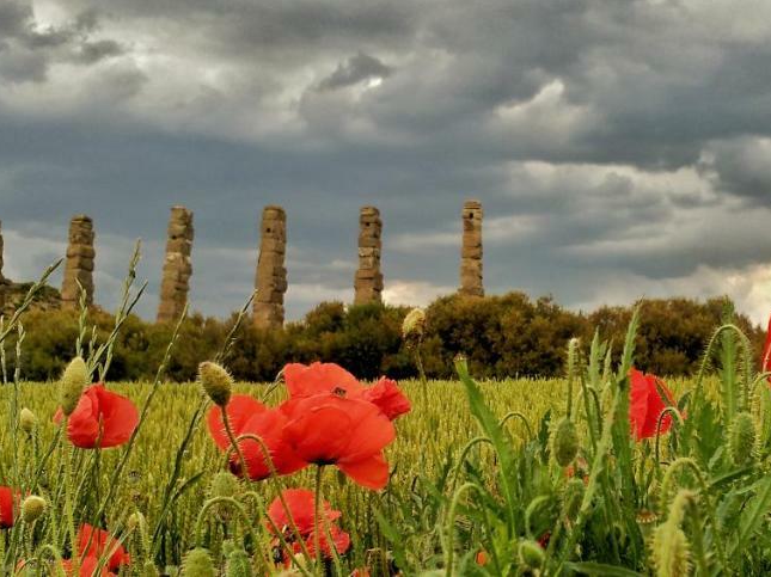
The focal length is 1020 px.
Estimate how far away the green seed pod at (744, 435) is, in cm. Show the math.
Edges: (744, 412), (740, 465)
Actual size ≈ 5.8 cm
Apparent size = √((744 - 740)² + (465 - 412)²) = 53 px
Depth = focal length × actual size / apparent size = 1020 × 5.8 / 53 = 111.6 cm
